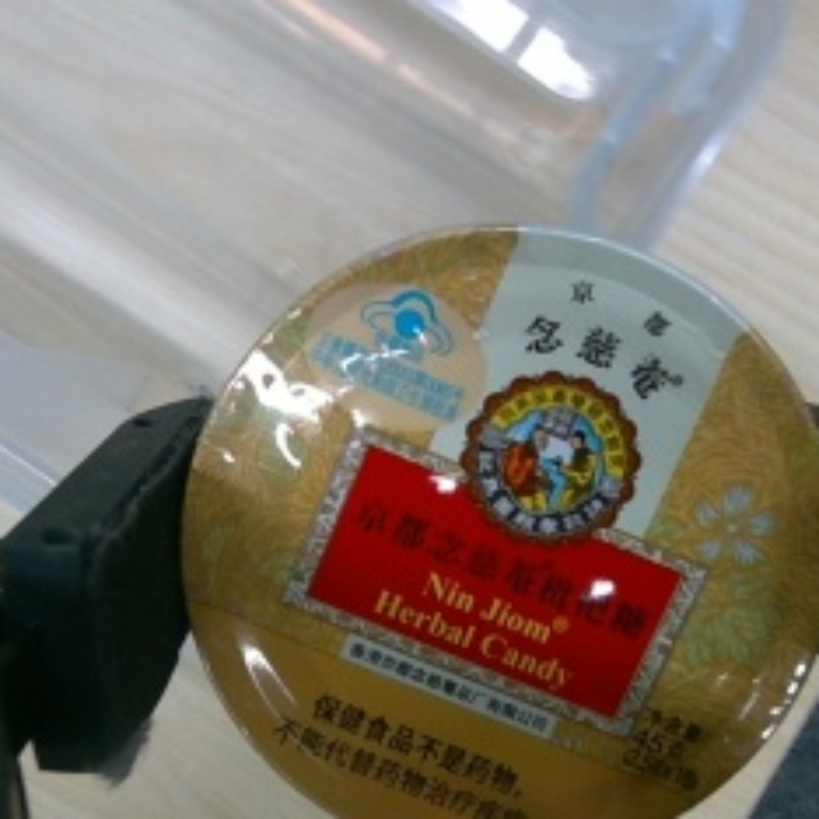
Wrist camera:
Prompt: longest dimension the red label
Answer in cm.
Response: Approximately 3.1cm

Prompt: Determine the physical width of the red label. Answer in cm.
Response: Approximately 1.2cm

